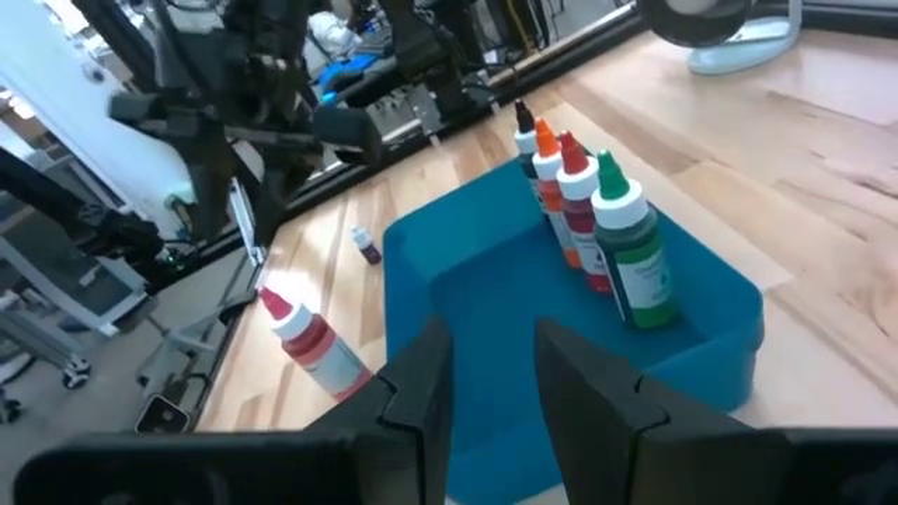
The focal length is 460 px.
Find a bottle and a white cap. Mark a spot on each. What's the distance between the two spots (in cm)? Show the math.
Bottle: at (313, 344), depth ≈ 32.3 cm
White cap: at (619, 212), depth ≈ 23.8 cm
Gap in the image plane ≈ 20.4 cm
Depth gap = 32.3 − 23.8 = 8.5 cm
Distance = √(gap in the image plane² + depth gap²) = √(20.4² + 8.5²) = 22.1 cm
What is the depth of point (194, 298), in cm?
272.1
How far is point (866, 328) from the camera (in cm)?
23.2
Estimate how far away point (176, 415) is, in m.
0.430
